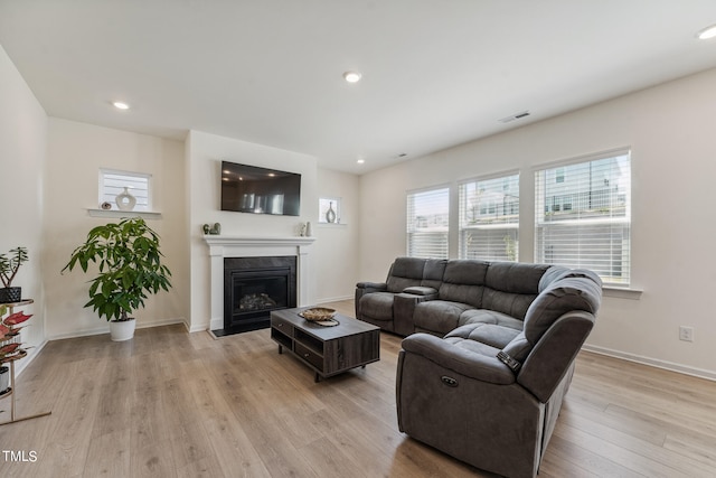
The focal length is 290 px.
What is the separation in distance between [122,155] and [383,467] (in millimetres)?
4742

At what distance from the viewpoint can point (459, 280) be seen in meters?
3.75

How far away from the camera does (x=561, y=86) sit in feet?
9.36

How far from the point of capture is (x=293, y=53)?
2338 mm

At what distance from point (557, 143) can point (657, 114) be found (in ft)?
2.75

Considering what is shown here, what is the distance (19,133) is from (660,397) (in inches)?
232

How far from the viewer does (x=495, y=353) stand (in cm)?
193

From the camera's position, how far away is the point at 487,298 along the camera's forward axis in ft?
11.2

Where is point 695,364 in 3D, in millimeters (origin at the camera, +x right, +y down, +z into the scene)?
(3037, 1128, 2643)

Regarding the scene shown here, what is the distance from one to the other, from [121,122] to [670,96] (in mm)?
6030

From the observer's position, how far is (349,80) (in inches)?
106

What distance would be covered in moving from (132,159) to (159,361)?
280cm

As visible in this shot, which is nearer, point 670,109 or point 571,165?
point 670,109

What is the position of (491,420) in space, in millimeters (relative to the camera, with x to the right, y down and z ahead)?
(658, 893, 1445)

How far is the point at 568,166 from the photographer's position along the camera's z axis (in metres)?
3.44

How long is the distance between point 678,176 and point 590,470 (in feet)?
9.18

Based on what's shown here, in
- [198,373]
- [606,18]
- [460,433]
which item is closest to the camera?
[460,433]

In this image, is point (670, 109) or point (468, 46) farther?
point (670, 109)

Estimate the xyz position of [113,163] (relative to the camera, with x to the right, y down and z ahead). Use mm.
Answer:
(-3268, -1002, 3924)

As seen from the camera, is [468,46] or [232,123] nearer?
[468,46]

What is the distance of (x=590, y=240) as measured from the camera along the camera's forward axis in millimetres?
3268

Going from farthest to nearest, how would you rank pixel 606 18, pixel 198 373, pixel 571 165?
pixel 571 165, pixel 198 373, pixel 606 18

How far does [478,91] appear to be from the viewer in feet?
9.61
